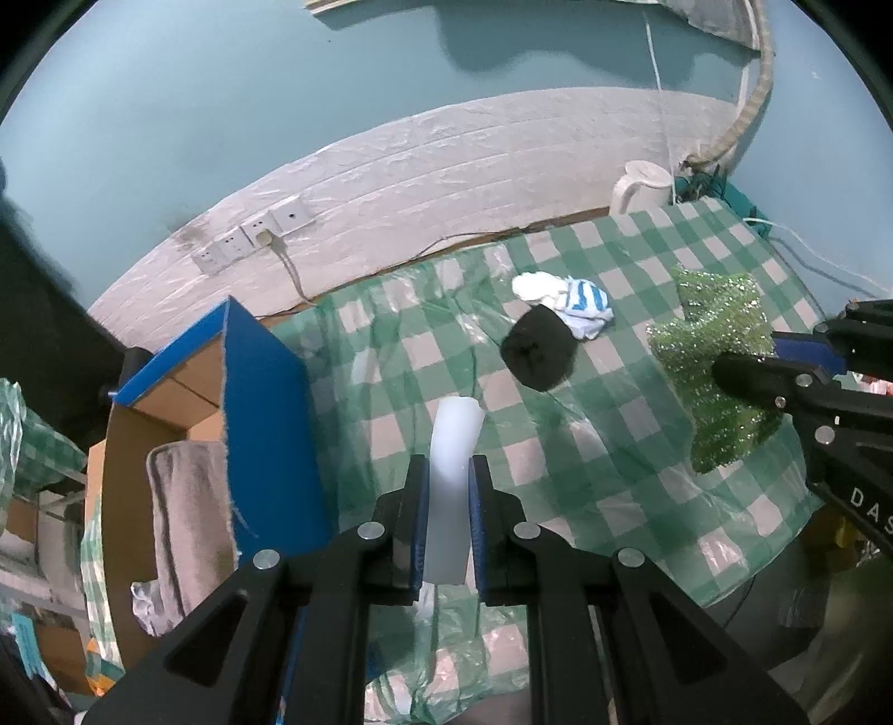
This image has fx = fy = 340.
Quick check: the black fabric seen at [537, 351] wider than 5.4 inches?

No.

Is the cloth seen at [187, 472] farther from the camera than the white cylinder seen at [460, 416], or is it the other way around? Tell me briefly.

The cloth is the farther one.

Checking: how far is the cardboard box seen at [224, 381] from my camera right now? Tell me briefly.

7.4 inches.

